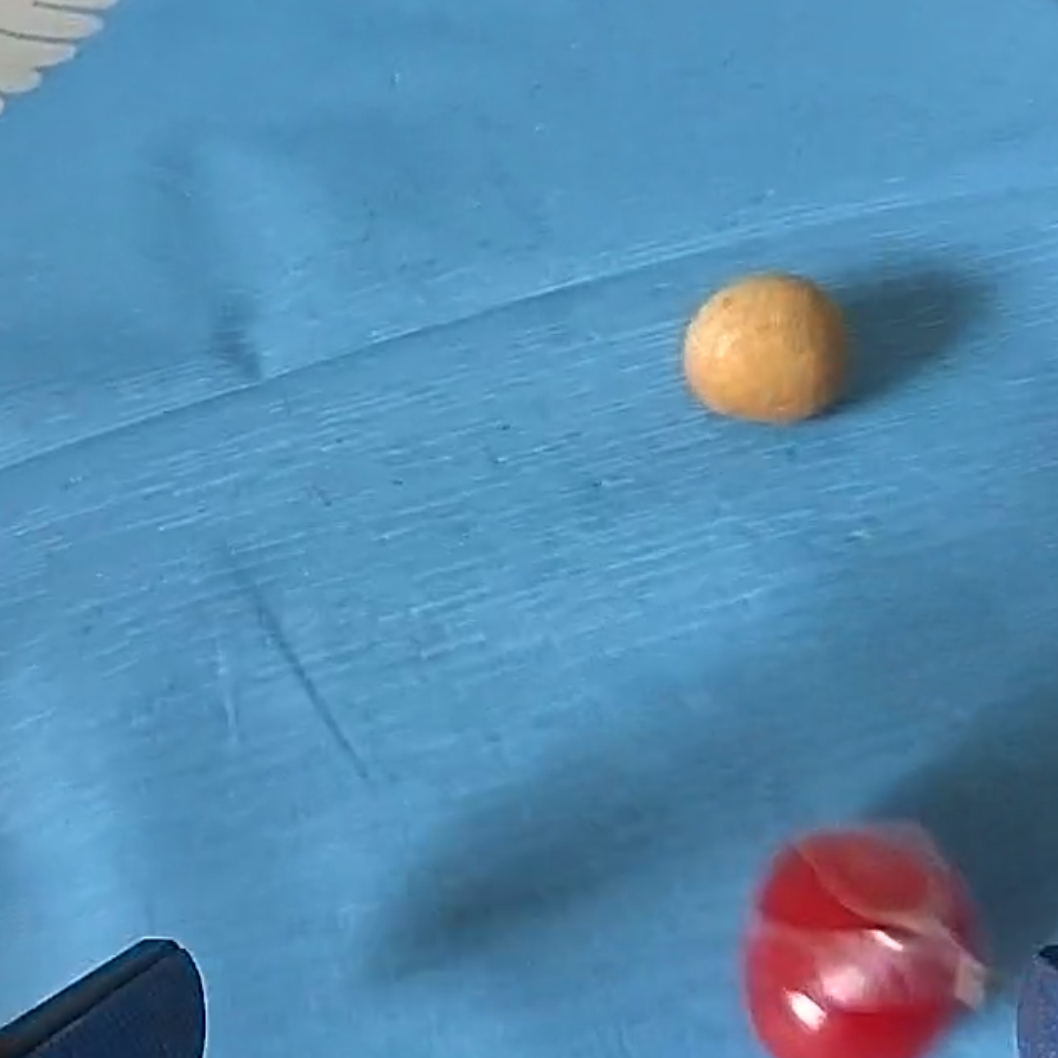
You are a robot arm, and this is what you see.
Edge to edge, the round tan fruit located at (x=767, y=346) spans 0.028 metres.
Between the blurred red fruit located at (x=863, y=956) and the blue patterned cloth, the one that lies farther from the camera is the blue patterned cloth.
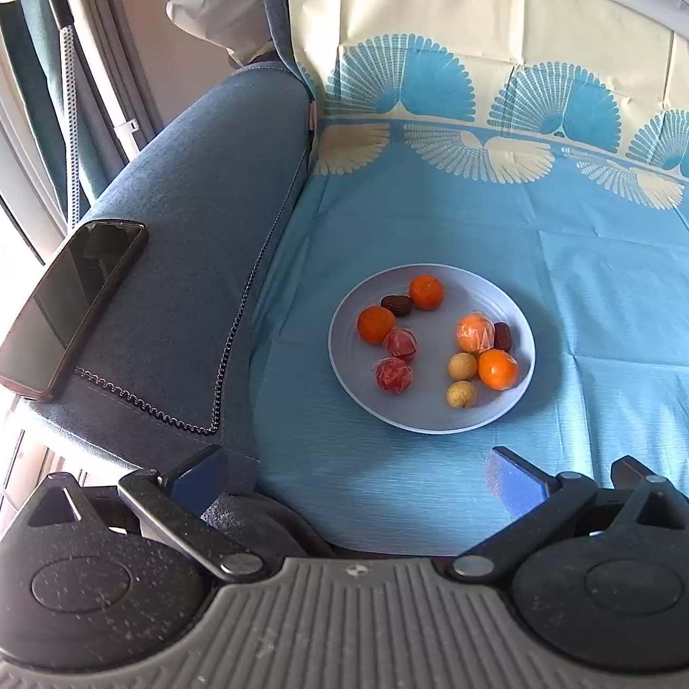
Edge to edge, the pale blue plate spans 0.200 metres.
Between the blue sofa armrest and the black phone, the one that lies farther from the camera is the blue sofa armrest.
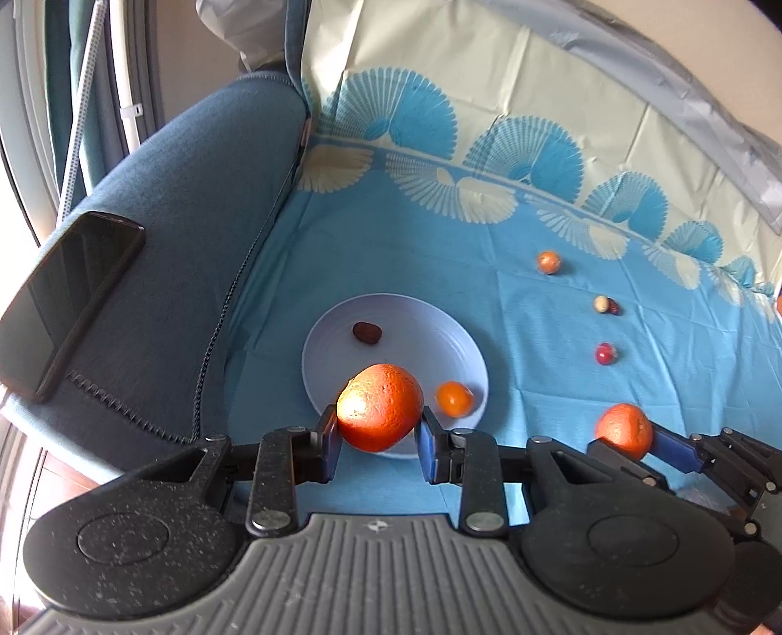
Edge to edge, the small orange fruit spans 0.040 metres.
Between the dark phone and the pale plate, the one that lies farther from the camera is the pale plate.
